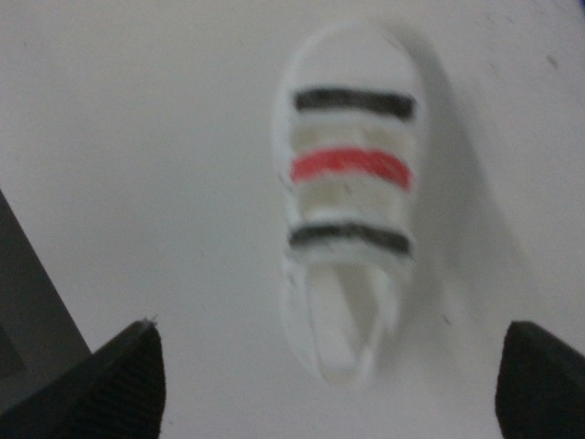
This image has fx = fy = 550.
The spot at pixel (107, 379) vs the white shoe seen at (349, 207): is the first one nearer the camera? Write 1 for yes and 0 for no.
1
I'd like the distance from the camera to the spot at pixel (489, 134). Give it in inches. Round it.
I'd say 8 inches.
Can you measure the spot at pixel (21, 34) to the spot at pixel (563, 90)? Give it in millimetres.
The distance is about 206 millimetres.
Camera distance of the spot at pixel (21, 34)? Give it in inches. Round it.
Looks like 8 inches.
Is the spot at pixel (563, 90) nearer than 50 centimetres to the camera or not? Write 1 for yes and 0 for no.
1
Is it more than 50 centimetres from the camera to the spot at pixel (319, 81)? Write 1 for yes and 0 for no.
0
